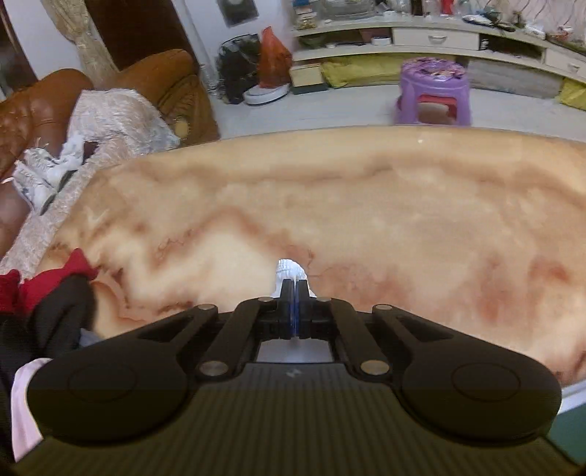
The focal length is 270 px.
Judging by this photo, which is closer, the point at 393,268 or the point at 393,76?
the point at 393,268

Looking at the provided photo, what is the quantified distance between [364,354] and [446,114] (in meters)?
1.022

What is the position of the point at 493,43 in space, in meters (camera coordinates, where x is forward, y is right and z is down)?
(0.873, 1.034, -0.961)

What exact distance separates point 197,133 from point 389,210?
1.122 metres

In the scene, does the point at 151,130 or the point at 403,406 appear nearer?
the point at 403,406

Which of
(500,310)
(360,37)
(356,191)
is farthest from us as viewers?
(360,37)

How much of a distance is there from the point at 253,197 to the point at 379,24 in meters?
1.335

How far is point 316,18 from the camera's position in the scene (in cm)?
110.2

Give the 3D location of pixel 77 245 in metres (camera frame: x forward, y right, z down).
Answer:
(0.305, -0.309, 0.023)

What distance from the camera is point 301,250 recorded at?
20.0 cm

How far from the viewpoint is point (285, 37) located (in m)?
1.288

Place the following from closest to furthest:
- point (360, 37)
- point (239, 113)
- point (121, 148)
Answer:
point (121, 148) → point (360, 37) → point (239, 113)

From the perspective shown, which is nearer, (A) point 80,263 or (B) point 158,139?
(A) point 80,263

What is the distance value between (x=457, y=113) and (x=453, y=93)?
8.1 cm

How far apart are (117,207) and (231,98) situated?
1455 millimetres

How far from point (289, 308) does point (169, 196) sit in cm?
25.9

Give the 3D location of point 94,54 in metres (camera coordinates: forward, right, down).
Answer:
(1.397, -1.566, -1.380)

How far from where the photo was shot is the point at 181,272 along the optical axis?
0.719ft

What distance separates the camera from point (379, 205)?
0.205 meters

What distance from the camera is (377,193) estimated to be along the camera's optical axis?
0.693ft

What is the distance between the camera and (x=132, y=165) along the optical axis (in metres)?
0.384

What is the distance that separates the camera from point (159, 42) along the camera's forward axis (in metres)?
1.471

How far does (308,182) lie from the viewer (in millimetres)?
240
